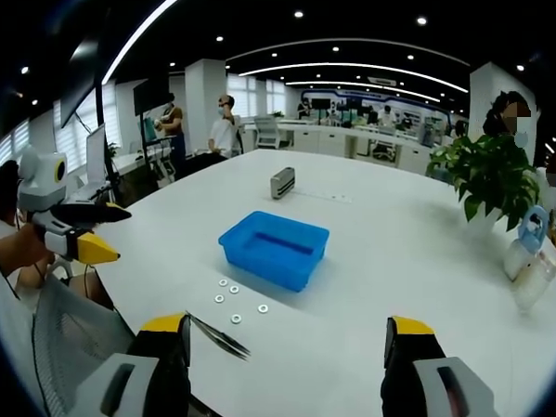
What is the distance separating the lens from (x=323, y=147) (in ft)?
8.293

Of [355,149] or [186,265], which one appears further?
[355,149]

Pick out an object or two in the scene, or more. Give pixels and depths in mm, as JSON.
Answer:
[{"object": "washers", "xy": [236, 317], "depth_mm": 248}]

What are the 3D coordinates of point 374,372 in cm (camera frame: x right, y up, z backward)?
(11.8, -20.1, -15.5)

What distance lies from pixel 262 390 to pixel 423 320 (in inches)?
10.07

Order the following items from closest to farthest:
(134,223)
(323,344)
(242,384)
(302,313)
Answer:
(242,384) < (323,344) < (302,313) < (134,223)

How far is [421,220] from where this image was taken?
457 millimetres

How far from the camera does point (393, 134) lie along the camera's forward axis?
3375mm

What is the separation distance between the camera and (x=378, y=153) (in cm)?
396.8

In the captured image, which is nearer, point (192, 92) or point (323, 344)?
point (323, 344)

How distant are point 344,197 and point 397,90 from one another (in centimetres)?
579.2

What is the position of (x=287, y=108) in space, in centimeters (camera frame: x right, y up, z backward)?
(25.5, 308.8, -546.4)

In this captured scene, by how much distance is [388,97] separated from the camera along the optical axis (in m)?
4.330

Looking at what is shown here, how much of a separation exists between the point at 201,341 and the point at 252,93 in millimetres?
5889

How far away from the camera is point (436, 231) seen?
0.405 m

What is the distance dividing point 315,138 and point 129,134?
11.822ft

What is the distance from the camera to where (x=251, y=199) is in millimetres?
590

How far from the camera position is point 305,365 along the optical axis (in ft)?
0.592
